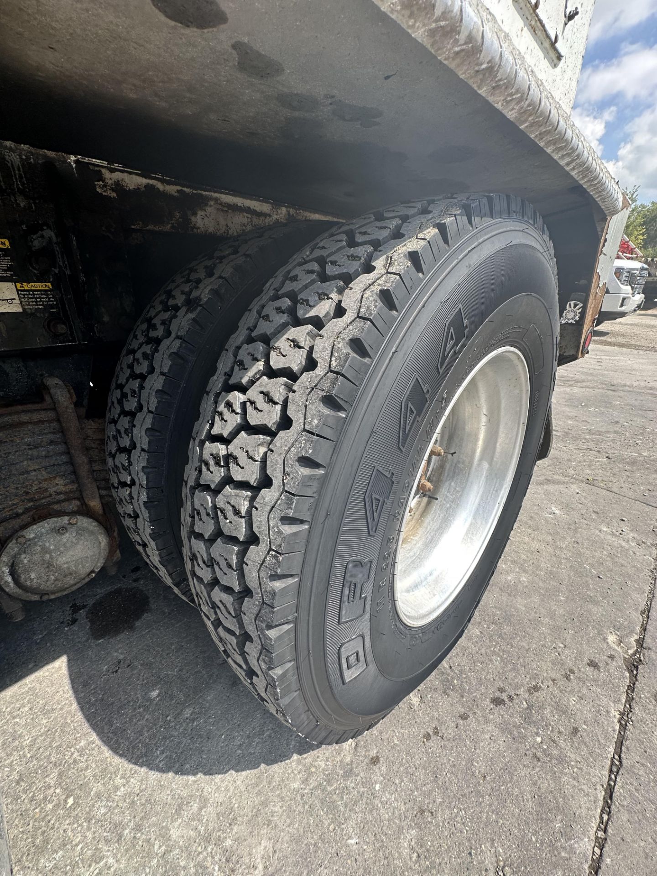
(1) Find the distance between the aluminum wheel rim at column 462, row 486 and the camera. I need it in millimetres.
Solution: It's 997 mm away.
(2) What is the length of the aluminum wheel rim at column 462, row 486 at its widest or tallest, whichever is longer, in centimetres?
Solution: 58.0 cm, roughly.
